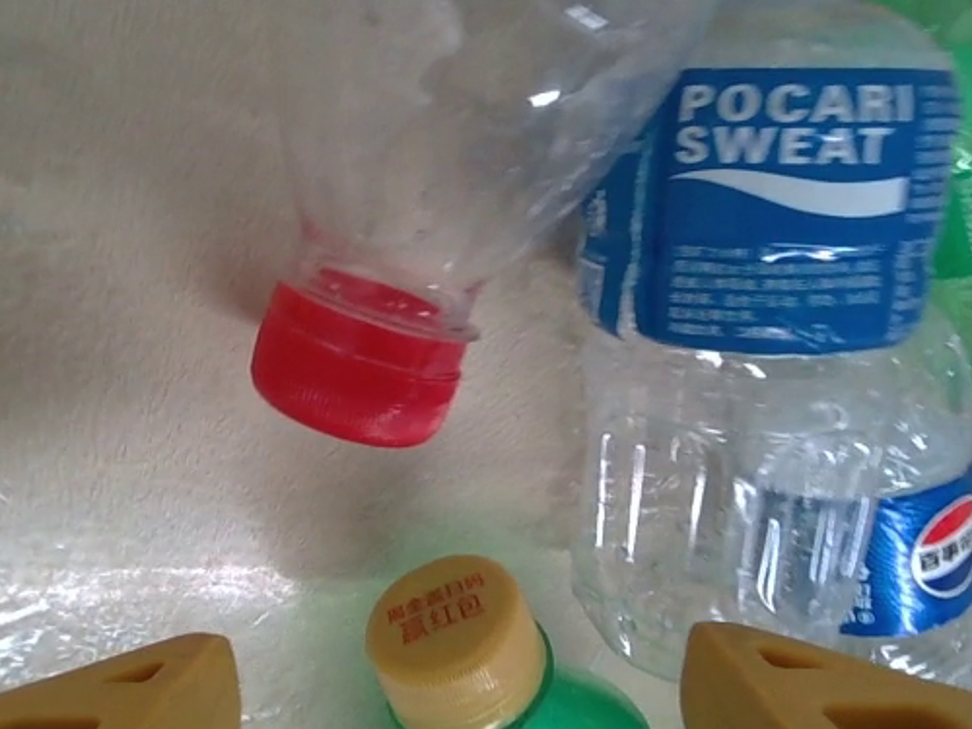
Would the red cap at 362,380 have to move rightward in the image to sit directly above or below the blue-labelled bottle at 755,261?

Yes.

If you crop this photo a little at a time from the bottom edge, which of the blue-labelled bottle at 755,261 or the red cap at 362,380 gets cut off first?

The red cap.

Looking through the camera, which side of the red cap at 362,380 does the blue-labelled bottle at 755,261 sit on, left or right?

Right.

